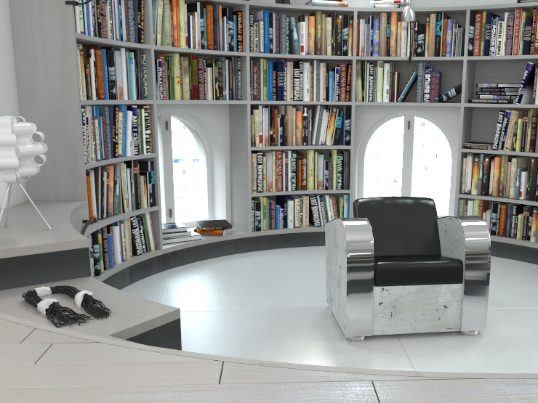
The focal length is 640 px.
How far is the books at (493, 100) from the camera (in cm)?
545.8
